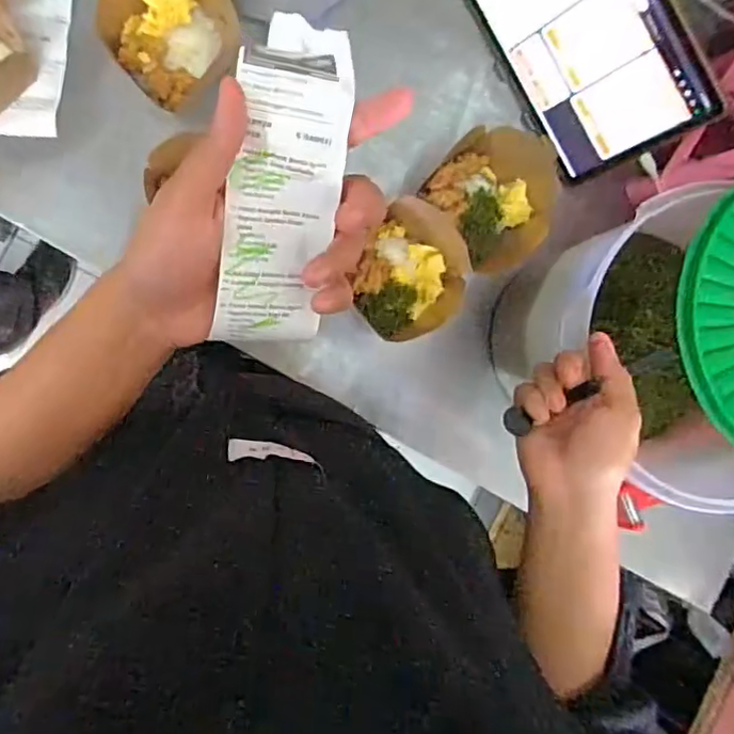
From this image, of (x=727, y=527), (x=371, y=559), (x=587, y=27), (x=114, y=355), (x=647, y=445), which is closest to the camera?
(x=114, y=355)

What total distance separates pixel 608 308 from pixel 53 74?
2.048 ft

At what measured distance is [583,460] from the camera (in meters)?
0.439

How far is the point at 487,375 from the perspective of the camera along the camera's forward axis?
74.0 centimetres

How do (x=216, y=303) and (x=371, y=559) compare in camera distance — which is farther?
(x=371, y=559)

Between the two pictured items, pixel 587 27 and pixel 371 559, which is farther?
pixel 587 27

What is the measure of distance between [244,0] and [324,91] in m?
0.419

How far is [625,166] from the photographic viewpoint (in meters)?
0.715

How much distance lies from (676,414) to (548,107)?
1.153 ft

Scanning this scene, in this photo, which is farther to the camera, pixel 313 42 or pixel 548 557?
pixel 548 557

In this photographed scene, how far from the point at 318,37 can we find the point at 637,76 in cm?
48.0

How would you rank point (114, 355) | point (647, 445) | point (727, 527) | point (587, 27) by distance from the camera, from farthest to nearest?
1. point (727, 527)
2. point (647, 445)
3. point (587, 27)
4. point (114, 355)

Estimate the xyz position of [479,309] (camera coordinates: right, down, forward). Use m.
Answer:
(0.124, -0.066, 0.724)

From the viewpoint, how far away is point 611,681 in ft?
1.394

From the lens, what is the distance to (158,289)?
11.28 inches

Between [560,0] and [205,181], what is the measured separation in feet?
1.784

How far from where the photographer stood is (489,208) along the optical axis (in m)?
0.676

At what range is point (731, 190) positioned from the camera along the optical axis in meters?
0.518

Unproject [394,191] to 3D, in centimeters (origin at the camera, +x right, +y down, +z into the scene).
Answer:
(2.9, -19.6, 69.5)

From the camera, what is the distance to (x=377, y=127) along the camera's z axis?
284 mm

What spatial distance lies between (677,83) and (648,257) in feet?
0.553

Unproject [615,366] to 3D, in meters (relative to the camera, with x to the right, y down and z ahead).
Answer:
(0.172, -0.002, 0.464)

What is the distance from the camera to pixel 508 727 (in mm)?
342
